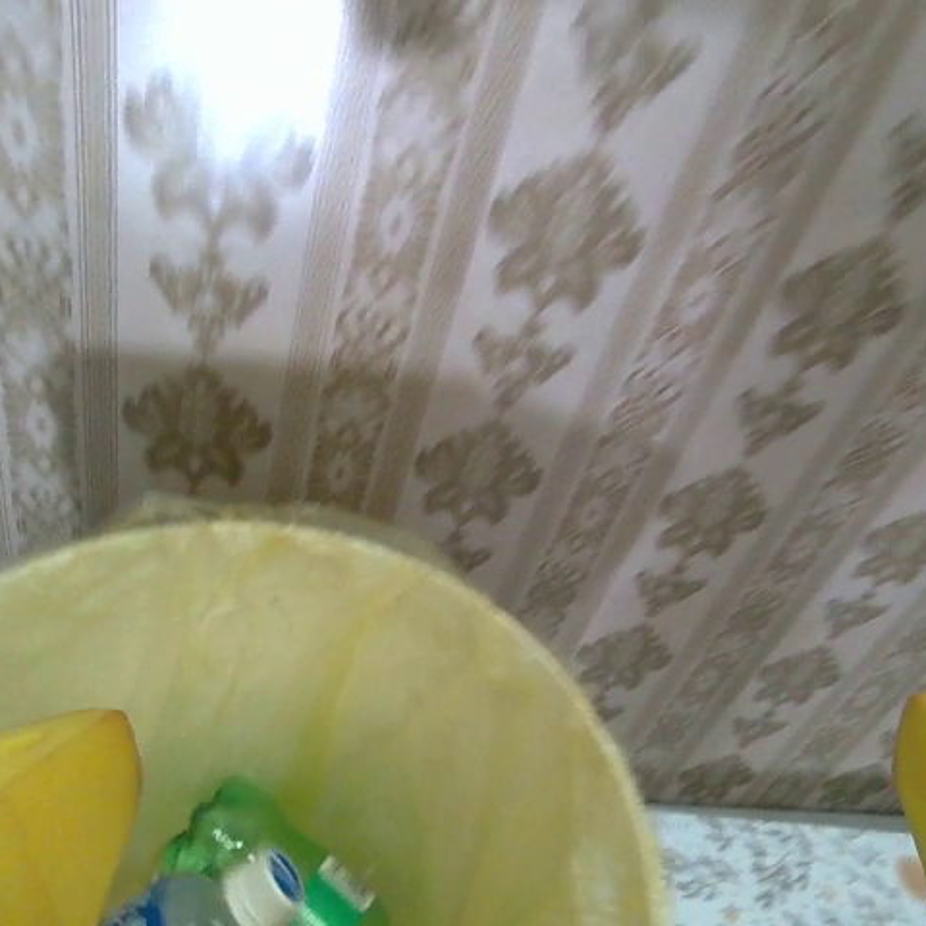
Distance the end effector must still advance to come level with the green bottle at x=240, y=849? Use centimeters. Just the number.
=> 17.7
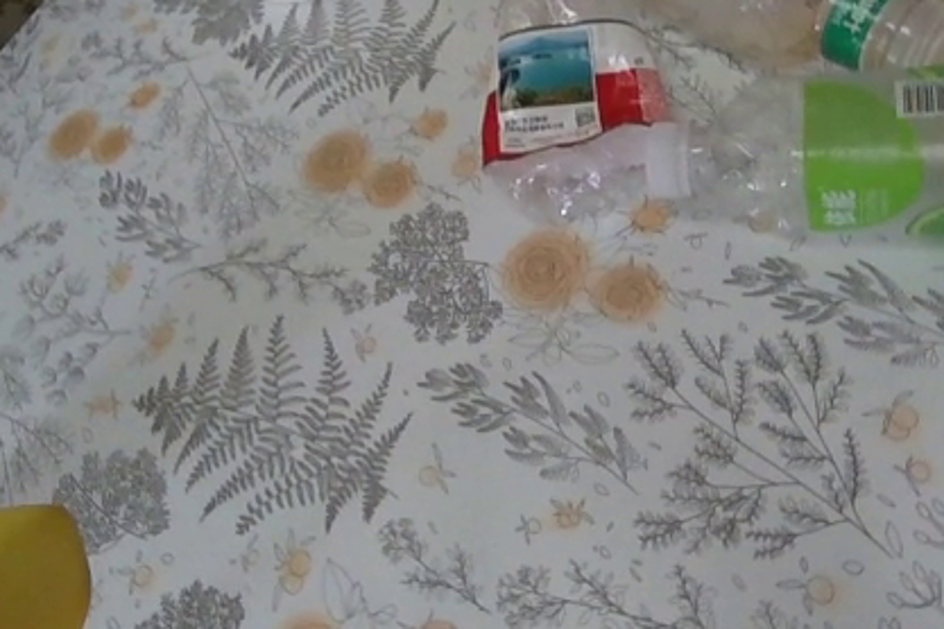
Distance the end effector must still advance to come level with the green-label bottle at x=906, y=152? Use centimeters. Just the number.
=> 22.3
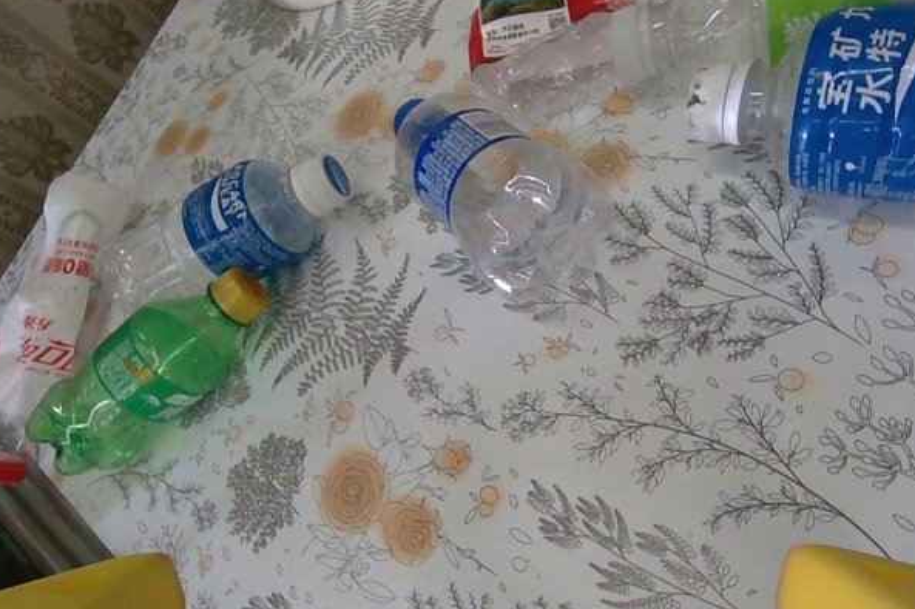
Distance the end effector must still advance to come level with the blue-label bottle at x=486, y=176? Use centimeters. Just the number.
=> 18.3
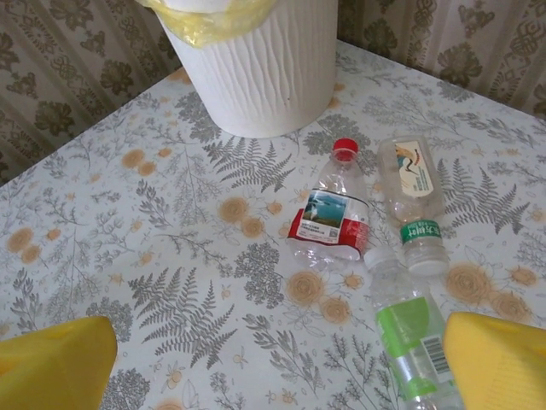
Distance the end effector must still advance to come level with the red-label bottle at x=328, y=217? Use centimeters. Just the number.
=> 26.9
